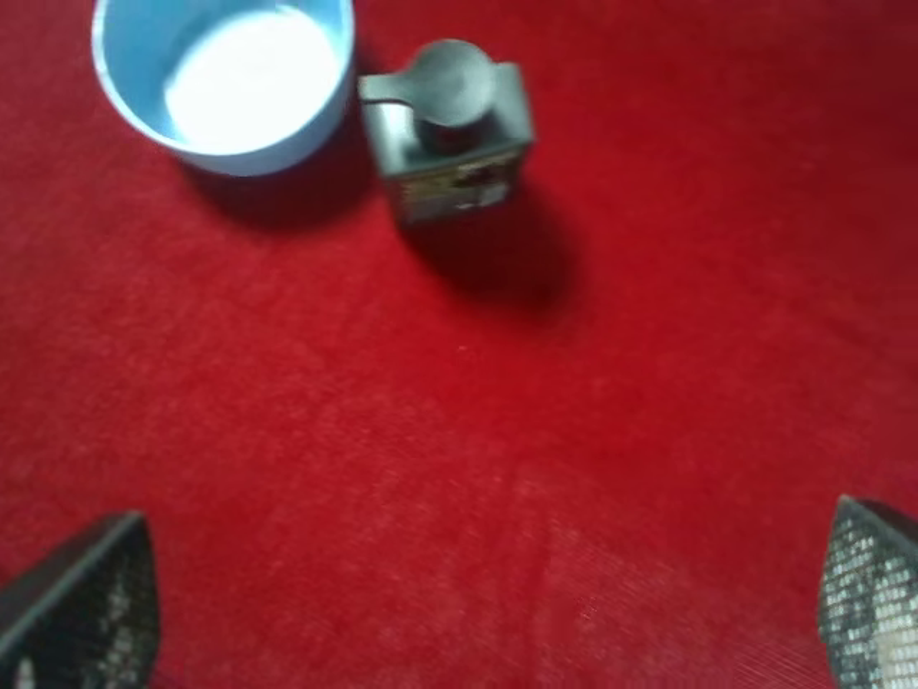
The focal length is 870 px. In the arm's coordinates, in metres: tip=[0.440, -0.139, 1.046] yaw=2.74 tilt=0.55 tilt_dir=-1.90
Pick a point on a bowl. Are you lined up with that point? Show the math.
Bowl: at (237, 85)
Going straight down, the gripper lands at: (475, 505)
Offset right in the image ≈ -0.118 m
Offset up in the image ≈ 0.209 m
Image right, in the arm's axes = (cos(yaw), sin(yaw)) = (cos(2.74), sin(2.74)) = (-0.920, 0.391)
Image up, in the arm's axes = (-sin(yaw), cos(yaw)) = (-0.391, -0.920)
Move = offset right × image right + offset up × image up = -0.118 × (-0.920, 0.391) + 0.209 × (-0.391, -0.920) = (0.027, -0.238) m
Target = tip + move = (0.440, -0.139) + (0.027, -0.238) = (0.467, -0.377) m
Distance to move = √(0.027² + (-0.238)²) = 0.240 m
Lined up (within 0.02 m)? 0.240 ≥ 0.02, so no
